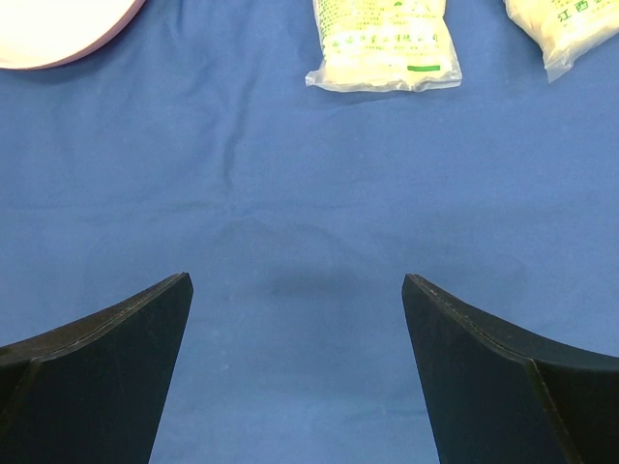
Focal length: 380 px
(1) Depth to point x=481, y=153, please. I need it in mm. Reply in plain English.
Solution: The camera is 225 millimetres from point x=481, y=153.
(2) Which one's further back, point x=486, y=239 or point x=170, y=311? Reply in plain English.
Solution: Point x=486, y=239, by depth.
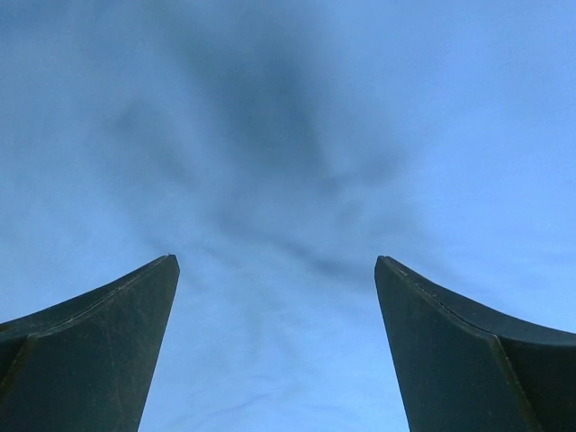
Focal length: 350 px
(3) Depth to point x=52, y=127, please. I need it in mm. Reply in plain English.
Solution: The camera is 171 millimetres from point x=52, y=127.
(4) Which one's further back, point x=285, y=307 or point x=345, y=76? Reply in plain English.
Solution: Point x=285, y=307, by depth.
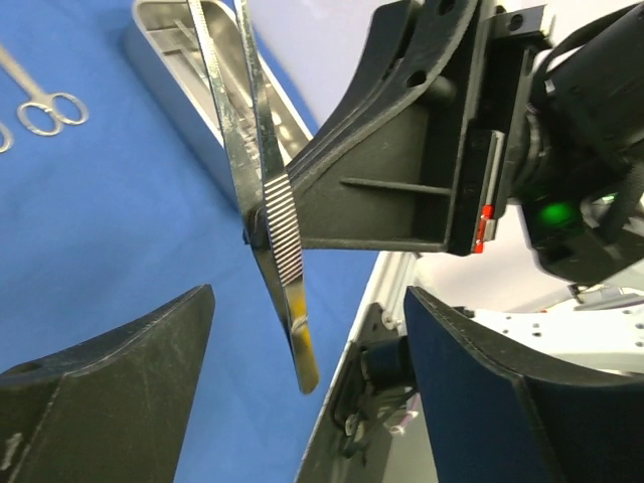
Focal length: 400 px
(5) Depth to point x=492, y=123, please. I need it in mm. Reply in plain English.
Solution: The camera is 158 millimetres from point x=492, y=123.
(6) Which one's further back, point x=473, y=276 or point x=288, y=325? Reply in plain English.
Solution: Point x=473, y=276, by depth.
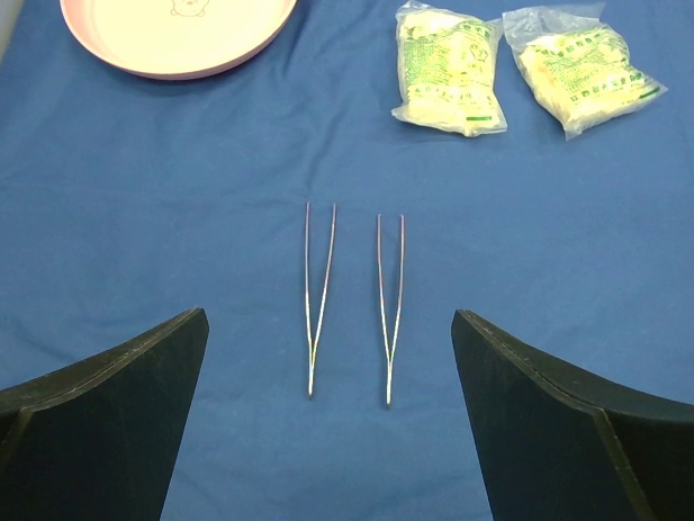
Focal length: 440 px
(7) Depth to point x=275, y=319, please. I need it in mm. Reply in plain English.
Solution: The camera is 300 millimetres from point x=275, y=319.
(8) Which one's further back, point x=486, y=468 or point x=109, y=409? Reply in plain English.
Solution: Point x=486, y=468, by depth.
